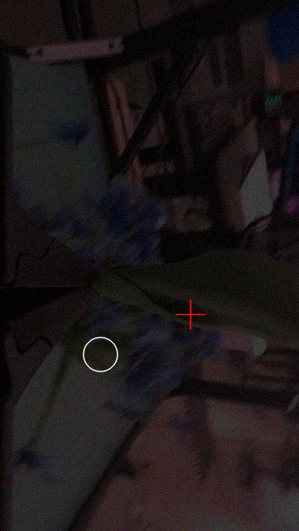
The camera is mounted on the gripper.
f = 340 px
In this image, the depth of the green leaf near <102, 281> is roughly 4.2 in.
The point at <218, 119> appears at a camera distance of 41.7 in.
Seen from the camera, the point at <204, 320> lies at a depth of 4.1 in.
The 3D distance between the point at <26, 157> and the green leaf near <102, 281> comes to 17.8 in.
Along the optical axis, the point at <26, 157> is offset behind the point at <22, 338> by 17.0 in.
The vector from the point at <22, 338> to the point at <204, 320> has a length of 2.3 in.
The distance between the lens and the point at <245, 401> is 95.3 in.
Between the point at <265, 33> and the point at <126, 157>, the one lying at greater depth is the point at <265, 33>.
